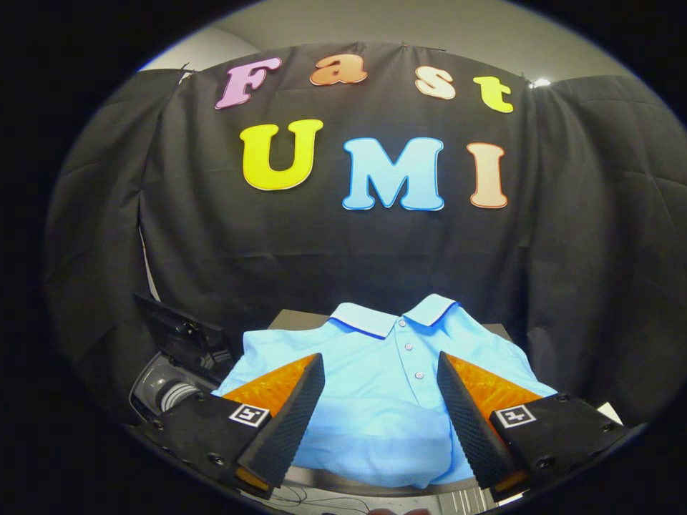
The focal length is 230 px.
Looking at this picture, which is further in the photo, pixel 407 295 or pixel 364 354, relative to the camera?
pixel 407 295

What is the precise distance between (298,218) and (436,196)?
503 millimetres

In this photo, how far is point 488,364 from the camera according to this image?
0.659 feet

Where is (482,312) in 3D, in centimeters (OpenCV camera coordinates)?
(56.1, 25.8, 81.3)

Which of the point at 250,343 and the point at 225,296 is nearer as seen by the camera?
the point at 250,343

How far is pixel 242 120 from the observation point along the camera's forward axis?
740 millimetres

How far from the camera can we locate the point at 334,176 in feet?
2.62

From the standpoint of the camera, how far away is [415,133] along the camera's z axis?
0.71m

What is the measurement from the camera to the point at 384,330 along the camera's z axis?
0.942ft

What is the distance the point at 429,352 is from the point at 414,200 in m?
0.65

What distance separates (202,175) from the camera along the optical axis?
0.77 metres

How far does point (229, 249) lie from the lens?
86.2 centimetres

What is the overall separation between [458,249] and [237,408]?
845 millimetres

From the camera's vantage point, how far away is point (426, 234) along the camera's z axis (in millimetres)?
784

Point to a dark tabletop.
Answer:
[381,488]

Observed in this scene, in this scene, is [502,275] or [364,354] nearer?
[364,354]

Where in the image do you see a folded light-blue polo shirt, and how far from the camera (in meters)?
(388, 400), 0.176 meters

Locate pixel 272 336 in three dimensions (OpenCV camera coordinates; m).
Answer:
(-0.097, 0.115, 0.283)

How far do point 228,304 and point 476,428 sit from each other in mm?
1024
